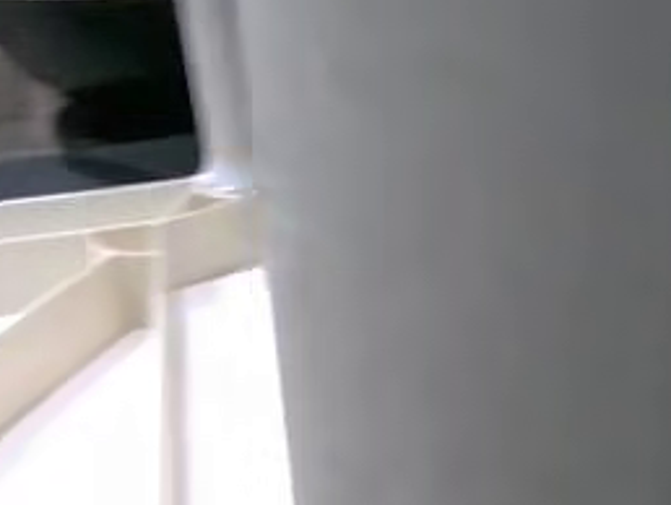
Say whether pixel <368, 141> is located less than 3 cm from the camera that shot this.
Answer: no
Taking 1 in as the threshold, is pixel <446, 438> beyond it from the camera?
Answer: yes
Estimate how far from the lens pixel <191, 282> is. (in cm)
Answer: around 42.1 cm
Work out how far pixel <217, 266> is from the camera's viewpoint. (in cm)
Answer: around 43.0 cm
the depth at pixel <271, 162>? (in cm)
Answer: around 5.1 cm
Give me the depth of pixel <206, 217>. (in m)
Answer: around 0.445 m
